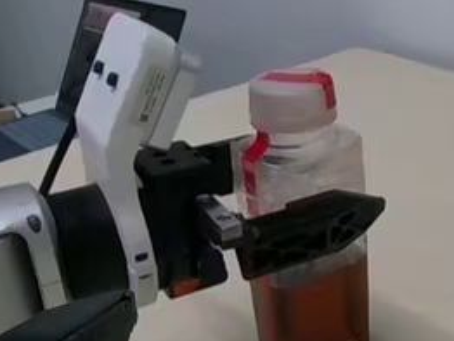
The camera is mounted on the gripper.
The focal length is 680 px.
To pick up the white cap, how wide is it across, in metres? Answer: The white cap: about 0.036 metres.
